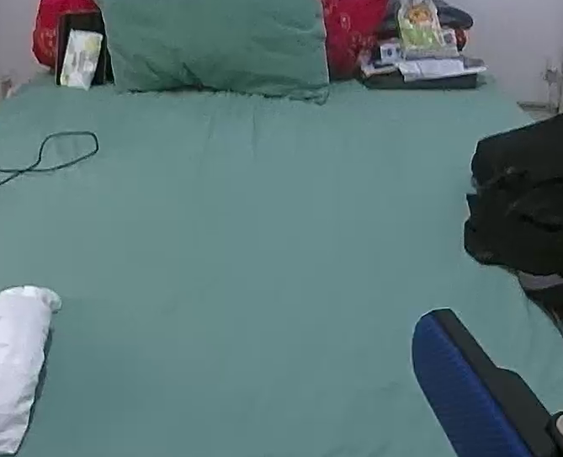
How far does the camera sit from the point at (199, 265)? Give it in mm. Answer in JSON.
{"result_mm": 671}
Please determine whether the point at (125, 209) is closer to the camera than the point at (441, 364). Answer in JSON.
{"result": false}
The point at (497, 419) is less than 40 mm from camera, true? Answer in JSON.
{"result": false}
What distance separates the point at (491, 54) from the camera? Give it in mm. Answer in JSON.
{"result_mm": 1932}
